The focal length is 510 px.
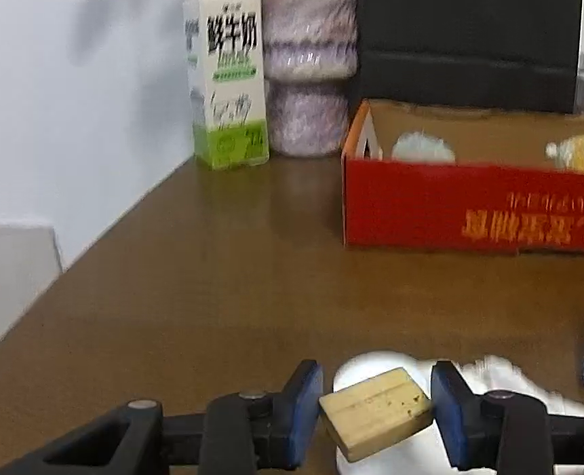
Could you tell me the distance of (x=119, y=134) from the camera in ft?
2.520

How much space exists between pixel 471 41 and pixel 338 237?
0.986 ft

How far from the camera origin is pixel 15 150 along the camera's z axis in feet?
2.678

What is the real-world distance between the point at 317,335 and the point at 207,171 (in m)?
0.341

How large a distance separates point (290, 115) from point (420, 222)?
0.948 ft

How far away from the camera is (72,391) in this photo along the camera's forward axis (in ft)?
0.808

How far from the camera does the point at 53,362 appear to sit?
27.0 centimetres

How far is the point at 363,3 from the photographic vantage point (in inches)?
20.86

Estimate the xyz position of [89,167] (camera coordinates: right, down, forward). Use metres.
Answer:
(-0.343, -0.116, 0.801)

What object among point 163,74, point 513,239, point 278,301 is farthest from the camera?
point 163,74

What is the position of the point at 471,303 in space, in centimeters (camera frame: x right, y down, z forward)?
(11.1, 4.1, 29.9)

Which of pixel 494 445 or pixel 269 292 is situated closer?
pixel 494 445

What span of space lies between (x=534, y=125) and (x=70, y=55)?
0.687 metres

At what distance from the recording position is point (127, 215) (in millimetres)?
467

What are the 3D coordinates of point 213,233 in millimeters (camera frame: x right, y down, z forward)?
(-65, -3, 417)

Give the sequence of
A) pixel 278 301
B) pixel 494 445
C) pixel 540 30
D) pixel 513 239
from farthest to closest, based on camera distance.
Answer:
pixel 540 30, pixel 513 239, pixel 278 301, pixel 494 445

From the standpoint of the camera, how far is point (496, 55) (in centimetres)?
51.5

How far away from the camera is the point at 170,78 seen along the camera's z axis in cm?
71.4

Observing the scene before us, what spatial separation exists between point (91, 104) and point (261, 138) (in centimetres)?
35.1

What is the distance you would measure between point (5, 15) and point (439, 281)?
32.64 inches

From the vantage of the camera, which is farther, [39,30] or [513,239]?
[39,30]

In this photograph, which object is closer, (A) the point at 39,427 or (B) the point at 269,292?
(A) the point at 39,427

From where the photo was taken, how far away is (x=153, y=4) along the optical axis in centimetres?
67.2
